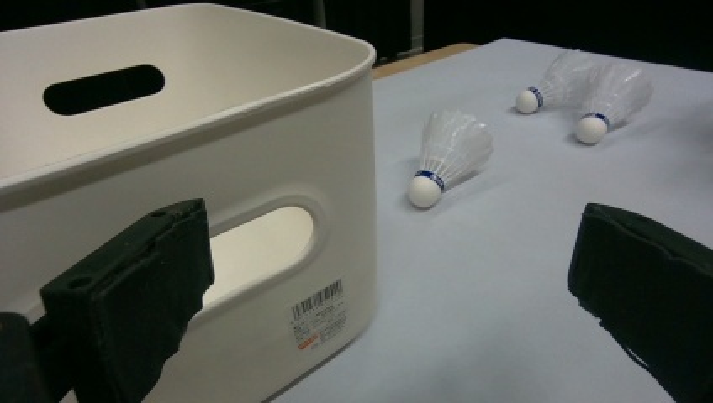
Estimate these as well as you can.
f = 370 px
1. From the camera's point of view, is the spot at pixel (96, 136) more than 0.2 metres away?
yep
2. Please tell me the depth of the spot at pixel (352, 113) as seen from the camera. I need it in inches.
The depth is 5.2 inches.
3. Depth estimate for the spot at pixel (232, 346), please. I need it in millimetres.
The camera is 144 millimetres from the spot at pixel (232, 346).
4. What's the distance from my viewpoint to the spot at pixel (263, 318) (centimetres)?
It's roughly 14.9 centimetres from the lens.
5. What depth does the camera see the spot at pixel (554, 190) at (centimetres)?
It's roughly 29.9 centimetres from the lens.
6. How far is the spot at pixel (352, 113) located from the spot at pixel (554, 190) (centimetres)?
23.5 centimetres or so.
